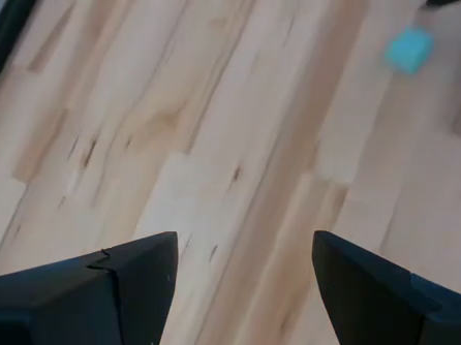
<question>width of the teal block?</question>
<answer>about 35 mm</answer>
<question>Guess how far the teal block is from the lens.</question>
<answer>about 319 mm</answer>
